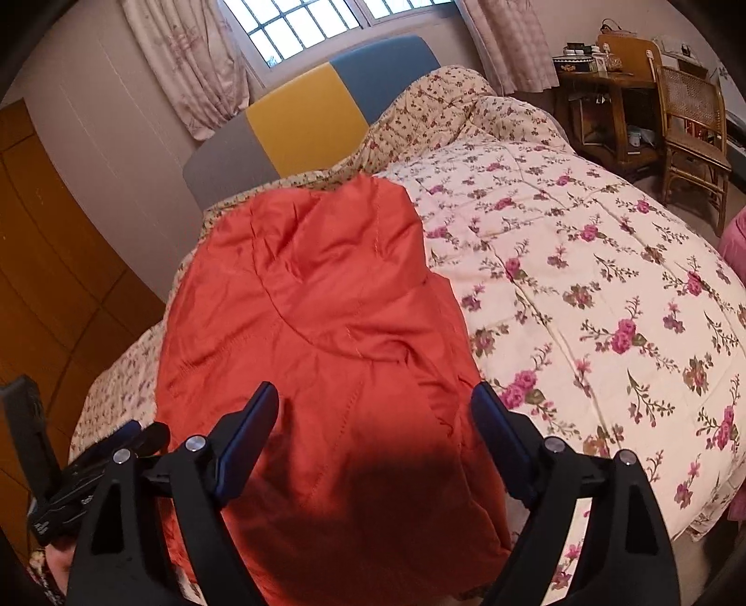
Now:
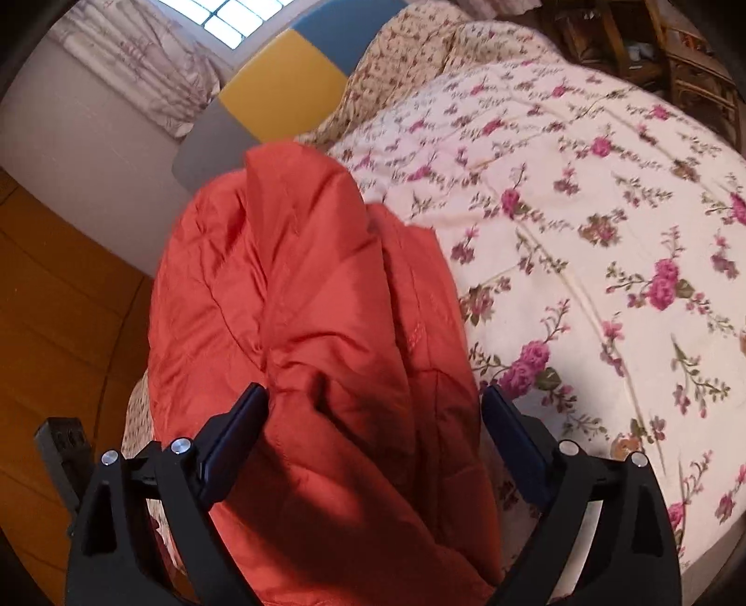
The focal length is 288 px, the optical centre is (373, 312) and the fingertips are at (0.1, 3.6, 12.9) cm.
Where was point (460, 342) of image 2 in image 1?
[472, 366]
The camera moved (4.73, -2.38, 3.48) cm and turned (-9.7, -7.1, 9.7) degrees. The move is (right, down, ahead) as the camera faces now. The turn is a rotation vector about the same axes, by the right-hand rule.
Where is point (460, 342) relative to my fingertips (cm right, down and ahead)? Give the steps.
Same point in image 1: (472, 366)
Lens distortion: small
With the camera's turn undone = (472, 366) rotated by (9.7, 7.1, -9.7) degrees = (516, 297)
Parallax in x = 516 − 460 = 56 px
Pixels from centre = 516 − 373 = 143 px
Depth = (focal length × move right − pixels from centre × move ahead) / parallax = (288 × 4.73 − 143 × 3.48) / 56 = (1362.24 − 497.64) / 56 = 864.6 / 56 = 15.4 cm
Right of the camera ≈ 4.8 cm
Down from the camera ≈ 1.7 cm
From the fingertips = (right, down, depth) − fingertips = (4.8, 1.7, 15.4) − (0.1, 3.6, 12.9) = (4.7, -1.9, 2.5) cm
Is that point where the fingertips would close? no
